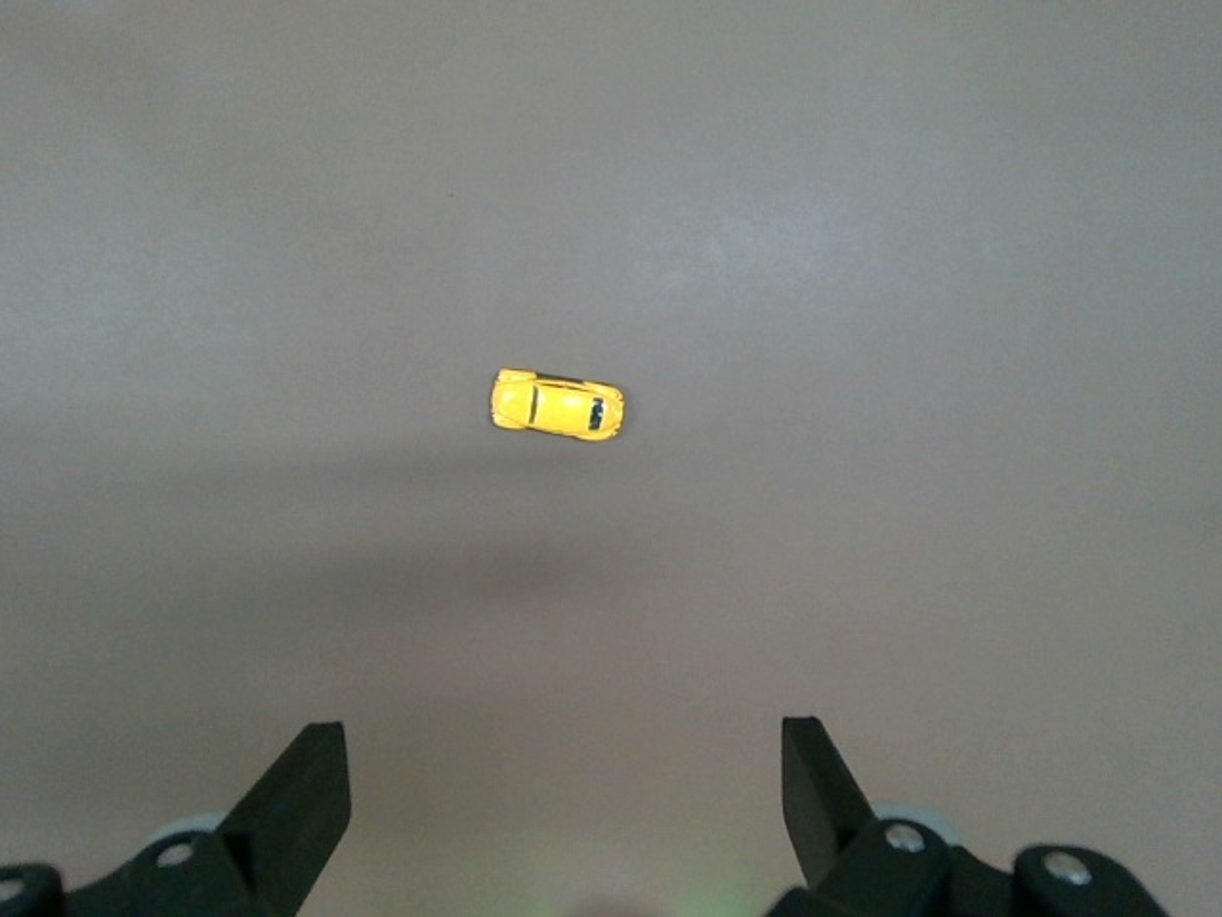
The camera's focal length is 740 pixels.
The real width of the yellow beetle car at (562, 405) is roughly 4 cm.
